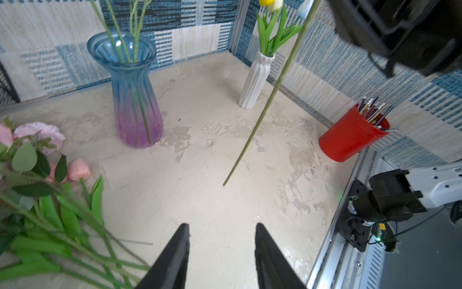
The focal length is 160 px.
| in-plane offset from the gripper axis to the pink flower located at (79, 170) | left by 288 mm, down by 108 mm |
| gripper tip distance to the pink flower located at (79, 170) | 368 mm |
